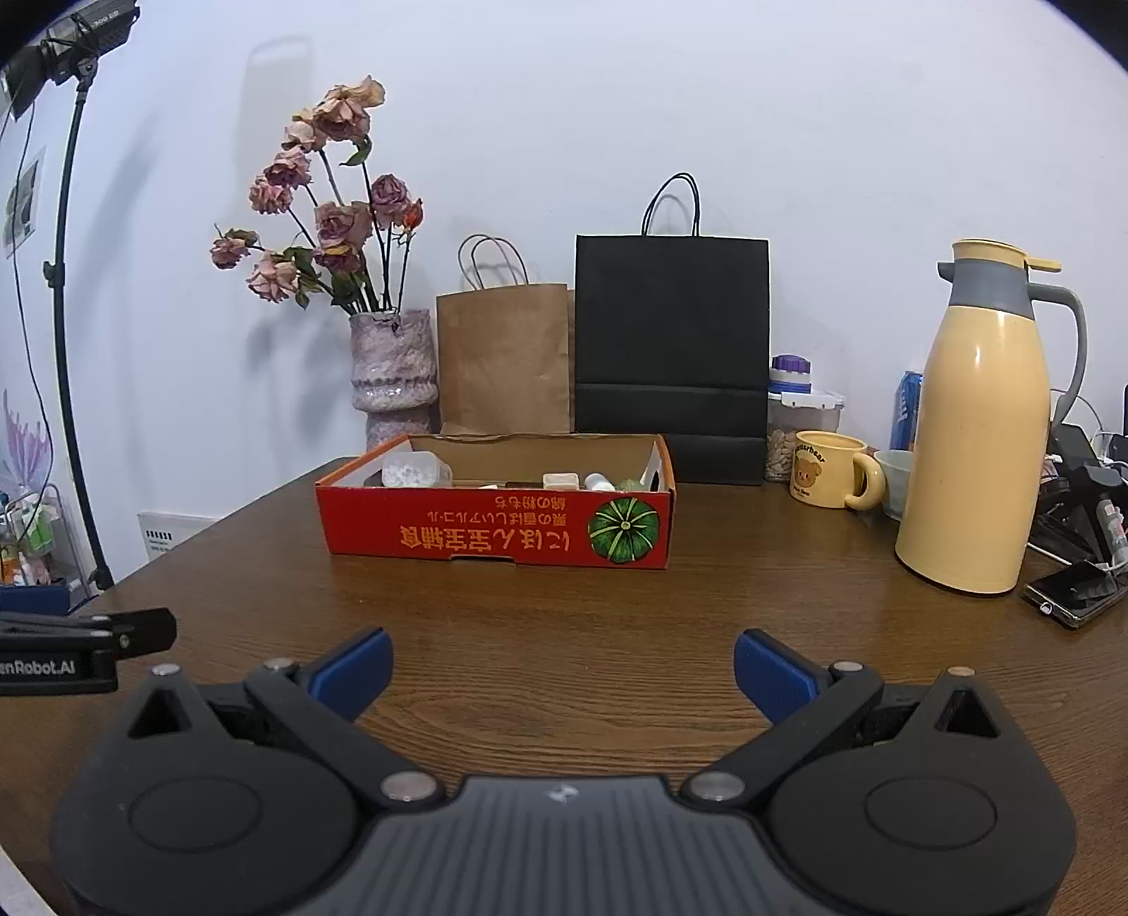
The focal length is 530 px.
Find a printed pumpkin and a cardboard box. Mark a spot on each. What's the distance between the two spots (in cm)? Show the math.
Printed pumpkin: pixel (624, 526), depth ≈ 43.2 cm
Cardboard box: pixel (519, 523), depth ≈ 44.1 cm
Gap in the image plane ≈ 8.8 cm
Depth gap = 44.1 - 43.2 = 0.9 cm
Total distance = sqrt(gap in the image plane^2 + depth gap^2) = sqrt(8.8^2 + 0.9^2) = 8.8 cm
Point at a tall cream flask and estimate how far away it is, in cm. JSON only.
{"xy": [985, 399], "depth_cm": 31.8}
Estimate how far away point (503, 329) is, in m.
0.715
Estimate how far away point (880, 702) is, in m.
0.078
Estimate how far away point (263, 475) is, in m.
0.947
